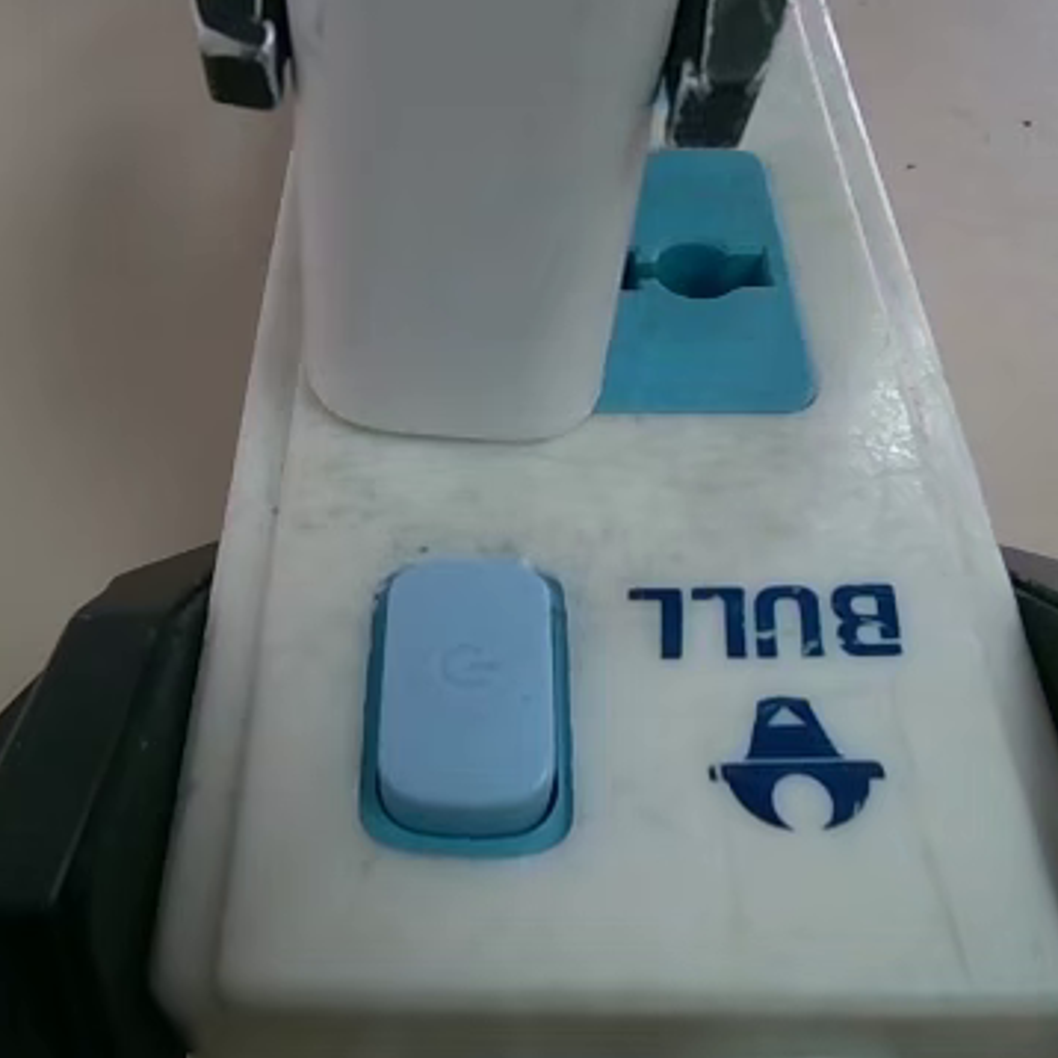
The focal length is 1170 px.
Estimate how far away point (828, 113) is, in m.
0.121
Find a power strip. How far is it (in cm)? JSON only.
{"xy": [616, 752], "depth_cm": 7.7}
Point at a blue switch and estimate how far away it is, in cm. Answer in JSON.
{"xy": [465, 701], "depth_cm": 7.6}
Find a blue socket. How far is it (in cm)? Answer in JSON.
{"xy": [713, 320], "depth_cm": 10.1}
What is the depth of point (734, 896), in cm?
7.1
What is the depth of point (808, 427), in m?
0.094
